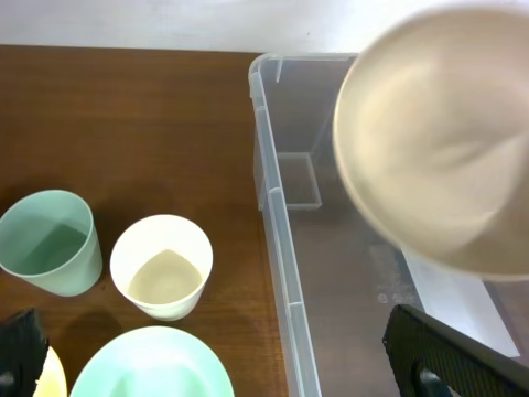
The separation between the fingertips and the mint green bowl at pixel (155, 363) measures 24.1 cm.
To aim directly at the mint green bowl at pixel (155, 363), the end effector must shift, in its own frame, down.
